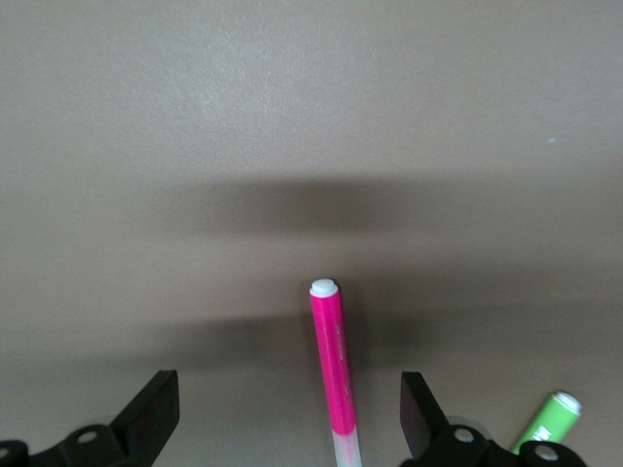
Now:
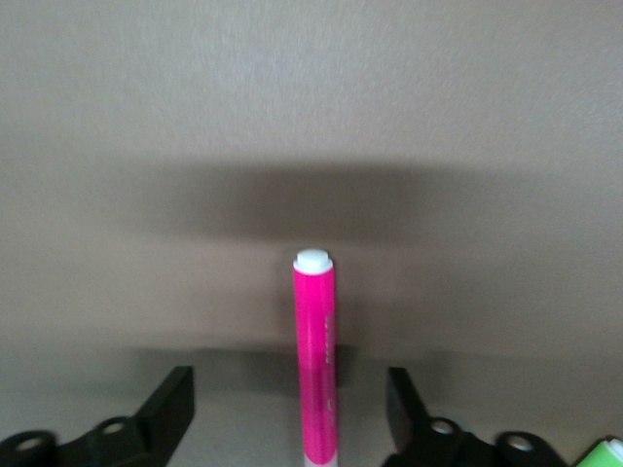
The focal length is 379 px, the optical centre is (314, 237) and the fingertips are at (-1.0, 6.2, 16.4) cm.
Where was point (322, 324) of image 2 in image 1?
[335, 331]
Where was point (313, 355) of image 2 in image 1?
[331, 355]
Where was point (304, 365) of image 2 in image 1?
[325, 366]
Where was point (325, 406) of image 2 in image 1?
[343, 392]
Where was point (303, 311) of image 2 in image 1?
[320, 324]
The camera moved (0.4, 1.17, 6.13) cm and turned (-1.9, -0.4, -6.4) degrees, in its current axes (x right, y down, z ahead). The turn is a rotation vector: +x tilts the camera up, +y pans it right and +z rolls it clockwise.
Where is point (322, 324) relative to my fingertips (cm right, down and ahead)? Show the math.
In image 1: (335, 331)
Lens distortion: small
With the camera's turn undone = (335, 331) rotated by (1.9, 0.4, 6.4) degrees = (328, 320)
Disparity in x = 328 - 322 = 6 px, too small to triangulate
Depth ≈ 14.8 cm
Right of the camera = (x - centre x) × depth / focal length = (322 - 314) × 14.8 / 379 = 0.3 cm
Down from the camera = (y - centre y) × depth / focal length = (324 - 237) × 14.8 / 379 = 3.4 cm
Offset = (right, down, depth) - fingertips = (0.3, 3.4, 14.8) - (-1.0, 6.2, 16.4) = (1.3, -2.8, -1.6) cm
Is that point where the fingertips would close? no
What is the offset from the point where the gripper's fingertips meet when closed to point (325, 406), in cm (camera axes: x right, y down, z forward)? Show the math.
In image 1: (343, 392)
Lens distortion: small
With the camera's turn undone = (343, 392) rotated by (1.9, 0.4, 6.4) degrees = (329, 380)
Disparity in y = 380 - 406 = -26 px
Pixels from centre = 380 - 237 = 143 px
Depth = (focal length × move down - pixels from centre × move ahead) / disparity = (379 × 1.17 - 143 × 6.13) / (-26) = (443.43 - 876.59) / (-26) = -433.16 / (-26) = 16.7 cm
Right of the camera = (x - centre x) × depth / focal length = (325 - 314) × 16.7 / 379 = 0.5 cm
Down from the camera = (y - centre y) × depth / focal length = (406 - 237) × 16.7 / 379 = 7.4 cm
Offset = (right, down, depth) - fingertips = (0.5, 7.4, 16.7) - (-1.0, 6.2, 16.4) = (1.5, 1.2, 0.3) cm
Is that point where the fingertips would close? maybe
